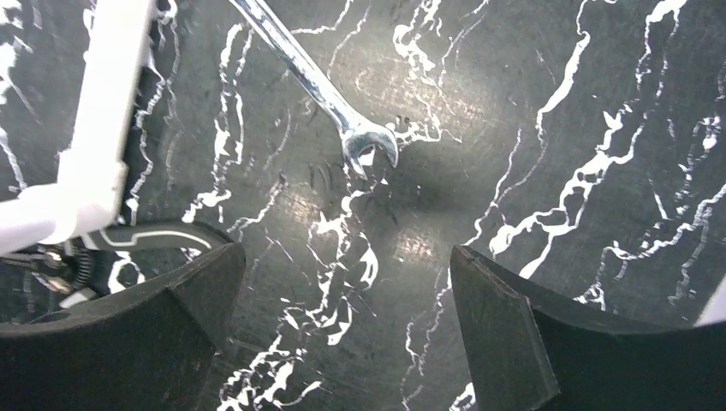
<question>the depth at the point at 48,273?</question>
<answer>approximately 26.2cm</answer>
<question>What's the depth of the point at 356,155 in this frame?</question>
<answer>approximately 23.6cm</answer>
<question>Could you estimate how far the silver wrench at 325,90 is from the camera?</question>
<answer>approximately 22.9cm</answer>
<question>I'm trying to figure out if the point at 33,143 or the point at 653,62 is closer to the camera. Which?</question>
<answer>the point at 653,62</answer>
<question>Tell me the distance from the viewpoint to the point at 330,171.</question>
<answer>approximately 24.0cm</answer>
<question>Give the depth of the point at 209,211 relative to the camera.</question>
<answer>approximately 25.2cm</answer>
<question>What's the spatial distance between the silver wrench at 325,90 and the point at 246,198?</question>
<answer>approximately 8.8cm</answer>
